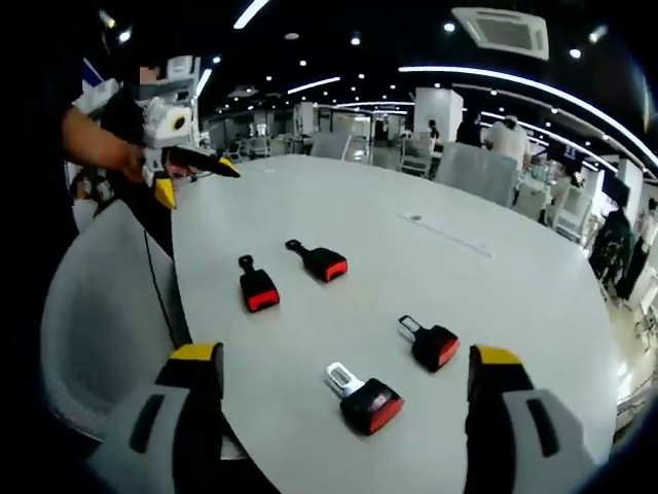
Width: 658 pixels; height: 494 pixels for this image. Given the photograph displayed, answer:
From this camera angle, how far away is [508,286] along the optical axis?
34.1cm

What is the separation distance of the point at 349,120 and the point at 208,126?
4373 millimetres

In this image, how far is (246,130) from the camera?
5.504 m

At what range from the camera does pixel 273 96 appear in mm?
5371

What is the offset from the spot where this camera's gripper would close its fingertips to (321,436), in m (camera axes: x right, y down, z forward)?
(-0.019, 0.117, 0.027)

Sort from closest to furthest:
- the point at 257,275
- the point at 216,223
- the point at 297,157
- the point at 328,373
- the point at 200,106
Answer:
the point at 328,373, the point at 257,275, the point at 216,223, the point at 297,157, the point at 200,106

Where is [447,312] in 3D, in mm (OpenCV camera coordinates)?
(173, 94, 297)

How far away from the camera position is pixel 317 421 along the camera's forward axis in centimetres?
16.8

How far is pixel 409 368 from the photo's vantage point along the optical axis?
220 mm

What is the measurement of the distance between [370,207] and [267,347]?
1.756 ft

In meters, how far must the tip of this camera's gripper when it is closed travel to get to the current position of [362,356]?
0.133

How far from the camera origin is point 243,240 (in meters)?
0.476

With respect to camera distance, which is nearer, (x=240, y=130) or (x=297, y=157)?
(x=297, y=157)

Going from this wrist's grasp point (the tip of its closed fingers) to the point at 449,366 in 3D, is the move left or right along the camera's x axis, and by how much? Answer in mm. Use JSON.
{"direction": "right", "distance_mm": 137}

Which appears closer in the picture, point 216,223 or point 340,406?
point 340,406

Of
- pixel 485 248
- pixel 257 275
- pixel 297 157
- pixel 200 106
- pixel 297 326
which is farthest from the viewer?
pixel 200 106

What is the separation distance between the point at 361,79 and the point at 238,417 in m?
6.649

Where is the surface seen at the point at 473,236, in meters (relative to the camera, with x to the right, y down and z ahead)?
(0.386, -0.044, 0.524)

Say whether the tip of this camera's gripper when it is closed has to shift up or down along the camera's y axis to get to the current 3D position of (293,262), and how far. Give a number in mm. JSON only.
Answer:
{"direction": "up", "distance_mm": 41}

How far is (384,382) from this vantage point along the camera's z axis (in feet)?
0.681

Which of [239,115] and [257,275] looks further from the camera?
[239,115]

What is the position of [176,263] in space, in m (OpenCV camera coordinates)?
(-0.354, 0.027, 0.384)

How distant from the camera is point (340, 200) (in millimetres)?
725

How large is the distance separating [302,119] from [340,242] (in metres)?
6.560

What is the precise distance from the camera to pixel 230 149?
4767mm

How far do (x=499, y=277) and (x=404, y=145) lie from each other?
321.3 centimetres

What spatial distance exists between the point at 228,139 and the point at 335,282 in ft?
22.526
